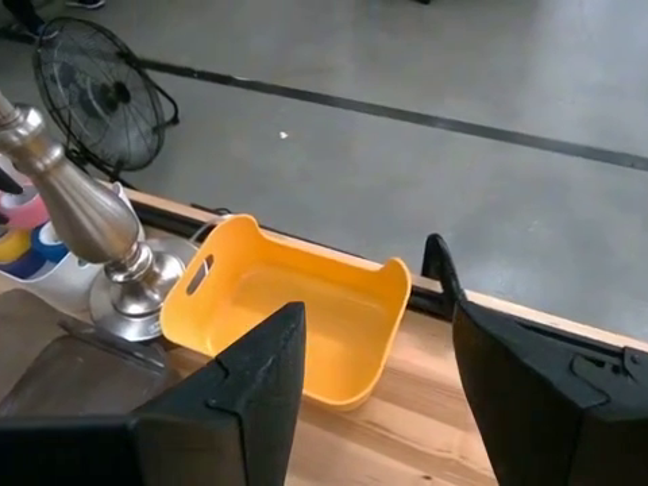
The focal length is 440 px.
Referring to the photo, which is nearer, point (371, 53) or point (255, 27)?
point (371, 53)

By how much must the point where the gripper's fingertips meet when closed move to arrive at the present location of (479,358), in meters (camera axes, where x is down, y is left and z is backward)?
(0.005, -0.016, 0.021)

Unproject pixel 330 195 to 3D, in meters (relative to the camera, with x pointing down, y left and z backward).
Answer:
(-0.189, -0.026, -1.727)

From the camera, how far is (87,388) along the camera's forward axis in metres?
0.443

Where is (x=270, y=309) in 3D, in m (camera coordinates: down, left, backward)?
(0.071, 0.056, -0.467)

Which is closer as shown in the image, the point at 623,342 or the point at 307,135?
the point at 623,342

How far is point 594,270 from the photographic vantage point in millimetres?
1409

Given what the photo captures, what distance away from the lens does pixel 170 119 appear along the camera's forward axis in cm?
203.6

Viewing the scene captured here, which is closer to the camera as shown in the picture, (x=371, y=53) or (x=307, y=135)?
(x=307, y=135)

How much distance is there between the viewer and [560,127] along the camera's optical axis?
181.6cm

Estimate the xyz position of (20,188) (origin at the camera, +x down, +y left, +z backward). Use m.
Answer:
(-0.061, 0.337, -0.499)

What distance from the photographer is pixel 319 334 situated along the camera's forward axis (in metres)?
0.446

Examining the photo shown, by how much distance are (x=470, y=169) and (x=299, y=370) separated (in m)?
1.769

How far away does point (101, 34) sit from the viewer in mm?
1699

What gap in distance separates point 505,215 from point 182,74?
177.2cm

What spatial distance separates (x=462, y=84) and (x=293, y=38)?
3.259 feet

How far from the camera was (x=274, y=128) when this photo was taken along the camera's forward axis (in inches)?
78.46

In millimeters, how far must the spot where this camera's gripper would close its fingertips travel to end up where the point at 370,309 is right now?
349

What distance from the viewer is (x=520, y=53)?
215.7 cm

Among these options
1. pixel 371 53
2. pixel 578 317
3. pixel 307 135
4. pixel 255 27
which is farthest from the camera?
pixel 255 27

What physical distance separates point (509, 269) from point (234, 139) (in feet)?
4.197

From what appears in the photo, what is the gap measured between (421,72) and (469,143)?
0.553m

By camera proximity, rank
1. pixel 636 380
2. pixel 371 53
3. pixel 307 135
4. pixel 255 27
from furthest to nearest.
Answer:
pixel 255 27
pixel 371 53
pixel 307 135
pixel 636 380

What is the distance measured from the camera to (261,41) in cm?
245.3

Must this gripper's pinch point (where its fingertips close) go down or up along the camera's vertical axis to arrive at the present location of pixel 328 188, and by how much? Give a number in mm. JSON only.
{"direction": "up", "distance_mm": 237}

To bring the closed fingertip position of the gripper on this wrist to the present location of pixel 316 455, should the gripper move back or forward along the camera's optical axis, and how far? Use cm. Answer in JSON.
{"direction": "forward", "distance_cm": 27.6}

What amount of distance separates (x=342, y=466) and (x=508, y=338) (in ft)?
1.134
